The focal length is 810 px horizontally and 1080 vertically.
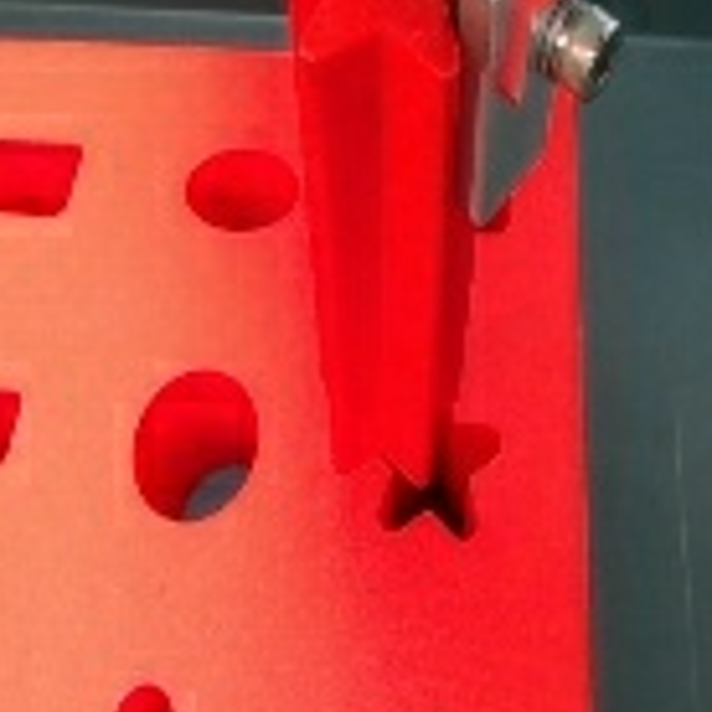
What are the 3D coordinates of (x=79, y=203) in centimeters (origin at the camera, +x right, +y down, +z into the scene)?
(-9.0, -3.8, 26.5)

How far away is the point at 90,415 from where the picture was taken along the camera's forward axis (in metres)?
0.234

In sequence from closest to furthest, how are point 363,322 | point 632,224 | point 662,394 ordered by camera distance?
point 363,322
point 662,394
point 632,224

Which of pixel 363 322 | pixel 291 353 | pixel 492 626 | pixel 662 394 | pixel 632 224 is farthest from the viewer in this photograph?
pixel 632 224

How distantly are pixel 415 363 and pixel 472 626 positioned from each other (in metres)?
0.068

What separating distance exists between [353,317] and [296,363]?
3.20 inches

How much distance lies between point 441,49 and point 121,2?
0.298 metres

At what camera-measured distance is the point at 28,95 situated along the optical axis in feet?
0.938

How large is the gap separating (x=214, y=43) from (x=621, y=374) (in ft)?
0.678

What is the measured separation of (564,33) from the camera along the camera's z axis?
0.105 metres

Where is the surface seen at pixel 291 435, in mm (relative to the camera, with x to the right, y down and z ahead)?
(-18, 16, 227)

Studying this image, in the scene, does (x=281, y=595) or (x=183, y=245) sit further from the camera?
(x=183, y=245)

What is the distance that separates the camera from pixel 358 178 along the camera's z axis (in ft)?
0.439

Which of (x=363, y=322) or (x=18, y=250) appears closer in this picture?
(x=363, y=322)

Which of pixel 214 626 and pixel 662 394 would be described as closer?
pixel 214 626

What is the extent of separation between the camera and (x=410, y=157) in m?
0.128

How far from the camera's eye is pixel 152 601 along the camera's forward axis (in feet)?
0.695

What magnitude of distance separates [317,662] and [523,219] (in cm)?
11.9

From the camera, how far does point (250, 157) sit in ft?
0.887

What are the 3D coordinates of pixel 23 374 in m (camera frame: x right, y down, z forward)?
(-0.098, 0.004, 0.241)

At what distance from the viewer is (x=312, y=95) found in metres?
0.120

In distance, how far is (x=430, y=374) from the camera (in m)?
0.160

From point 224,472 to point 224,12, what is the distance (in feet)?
0.589
